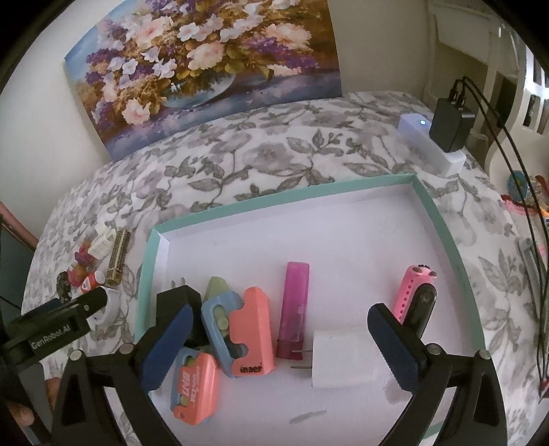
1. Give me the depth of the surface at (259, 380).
About 14.3 centimeters.
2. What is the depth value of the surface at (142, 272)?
About 18.1 centimeters.
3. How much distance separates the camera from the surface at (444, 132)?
About 17.4 centimeters.
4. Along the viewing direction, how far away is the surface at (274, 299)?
About 17.5 centimeters.
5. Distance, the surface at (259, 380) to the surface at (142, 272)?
About 15.2 centimeters.
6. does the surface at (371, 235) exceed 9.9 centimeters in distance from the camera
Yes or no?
Yes.
